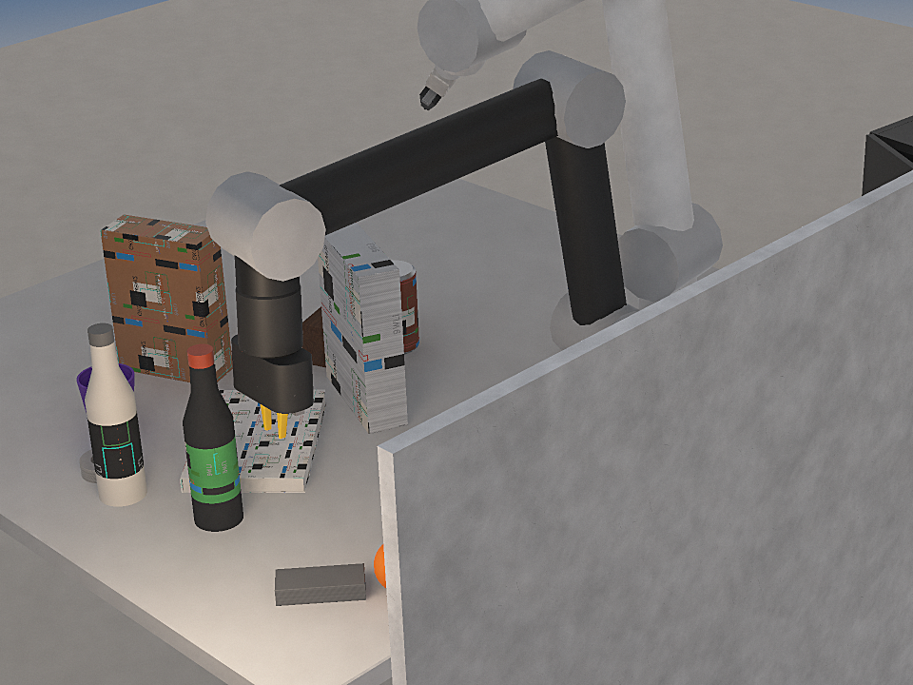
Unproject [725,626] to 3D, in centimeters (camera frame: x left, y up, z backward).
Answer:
(-30.7, -32.5, -207.7)

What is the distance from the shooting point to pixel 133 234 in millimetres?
2449

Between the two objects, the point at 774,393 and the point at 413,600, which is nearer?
the point at 413,600

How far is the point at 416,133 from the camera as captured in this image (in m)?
2.060

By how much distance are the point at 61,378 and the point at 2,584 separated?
1331 millimetres

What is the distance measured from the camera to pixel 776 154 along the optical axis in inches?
224.64

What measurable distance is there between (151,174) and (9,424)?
3389 millimetres

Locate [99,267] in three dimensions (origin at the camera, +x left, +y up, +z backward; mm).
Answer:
(566, 118, -2876)

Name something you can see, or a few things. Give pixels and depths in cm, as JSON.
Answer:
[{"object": "bottle", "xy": [113, 424], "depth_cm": 218.9}]

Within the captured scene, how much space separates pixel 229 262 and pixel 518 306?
1.614 ft

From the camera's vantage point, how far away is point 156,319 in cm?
249.6

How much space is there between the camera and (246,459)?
7.515ft

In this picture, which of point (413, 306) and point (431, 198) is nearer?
point (413, 306)

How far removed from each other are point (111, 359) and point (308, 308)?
1.918 feet

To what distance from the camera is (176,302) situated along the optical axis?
246.7 cm

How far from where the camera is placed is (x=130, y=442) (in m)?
2.211

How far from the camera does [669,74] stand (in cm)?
234.6

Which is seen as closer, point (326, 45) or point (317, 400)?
point (317, 400)
